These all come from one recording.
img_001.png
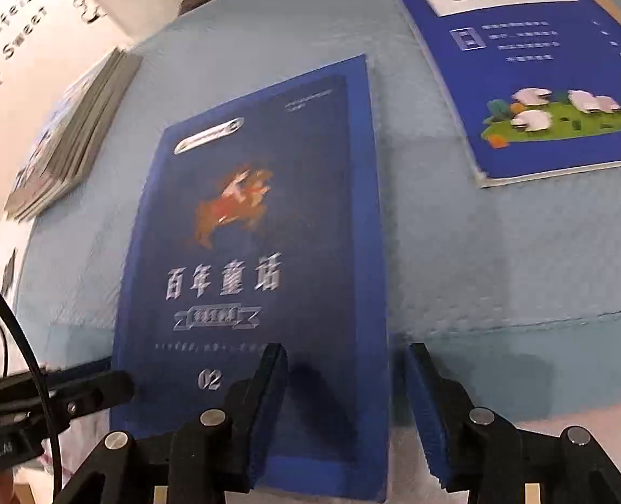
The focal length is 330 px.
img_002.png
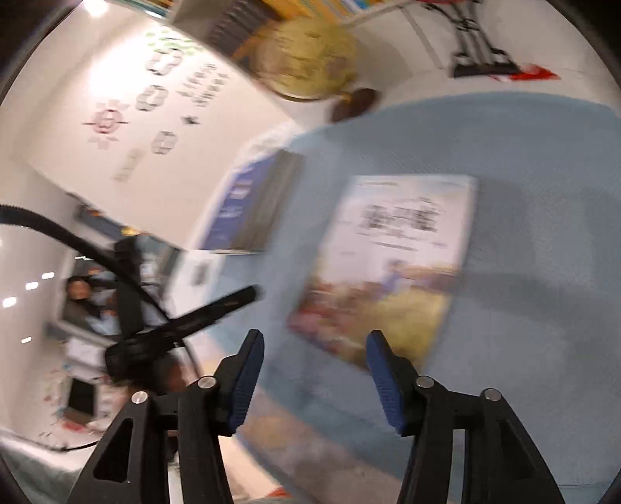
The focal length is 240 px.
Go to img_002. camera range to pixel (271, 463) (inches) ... 8.7
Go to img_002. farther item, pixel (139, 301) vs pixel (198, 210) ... pixel (198, 210)
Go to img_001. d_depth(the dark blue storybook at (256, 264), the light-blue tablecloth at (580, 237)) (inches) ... 1.8
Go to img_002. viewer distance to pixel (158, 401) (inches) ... 2.6
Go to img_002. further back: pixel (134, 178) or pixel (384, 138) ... pixel (134, 178)
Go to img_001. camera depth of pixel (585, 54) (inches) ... 4.9
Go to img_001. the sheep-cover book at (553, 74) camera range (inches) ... 5.1
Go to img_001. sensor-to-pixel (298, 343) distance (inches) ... 5.1
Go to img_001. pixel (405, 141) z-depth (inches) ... 6.1
